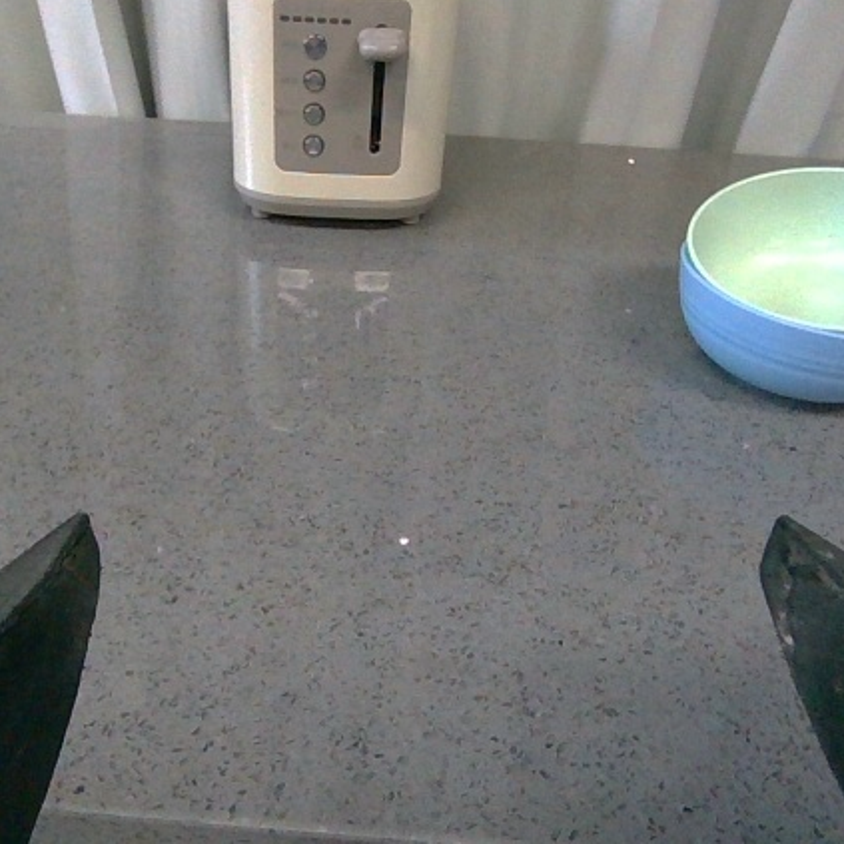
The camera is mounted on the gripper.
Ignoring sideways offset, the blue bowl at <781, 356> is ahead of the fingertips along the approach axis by 25.2cm.
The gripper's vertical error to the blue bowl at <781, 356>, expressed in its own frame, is 11.0cm down.
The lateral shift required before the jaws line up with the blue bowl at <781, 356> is 19.7cm right.
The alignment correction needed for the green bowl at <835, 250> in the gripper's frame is 26.3cm right and 9.0cm down.
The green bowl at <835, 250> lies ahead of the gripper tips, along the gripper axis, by 33.8cm.
